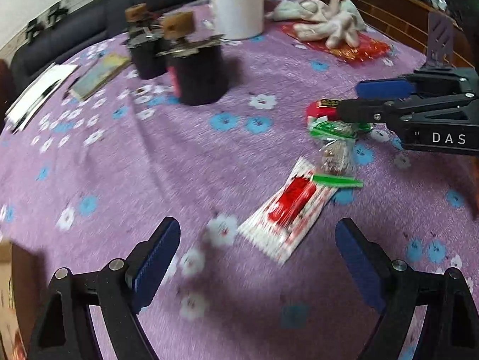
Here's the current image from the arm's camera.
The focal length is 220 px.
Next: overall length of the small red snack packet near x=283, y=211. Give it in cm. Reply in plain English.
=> The length of the small red snack packet near x=283, y=211 is about 3.8 cm.
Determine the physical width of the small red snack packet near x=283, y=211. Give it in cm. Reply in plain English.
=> The breadth of the small red snack packet near x=283, y=211 is about 1.7 cm.
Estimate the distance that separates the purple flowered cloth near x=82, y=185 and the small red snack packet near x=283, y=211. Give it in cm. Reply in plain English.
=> The small red snack packet near x=283, y=211 lies at a distance from the purple flowered cloth near x=82, y=185 of about 18.3 cm.
